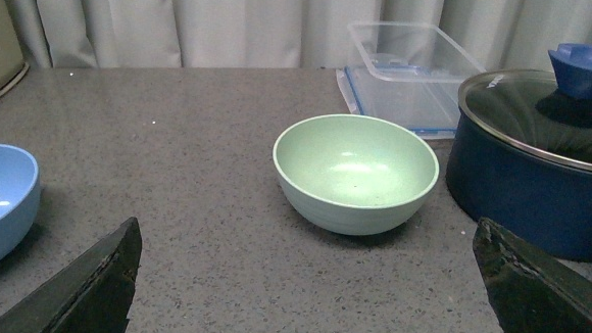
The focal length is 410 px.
(1) L/R offset to the green bowl near (357, 173) from the tips, in inches? Round it.
Solution: 3 right
(2) What is the forward (approach-axis) distance from the jaw tips to the green bowl near (357, 173), in inches? Round it. Just the number.
Solution: 10
(3) Are my finger tips less than 5.5 in off from the dark blue pot near (538, 197)? True or false?
Solution: false
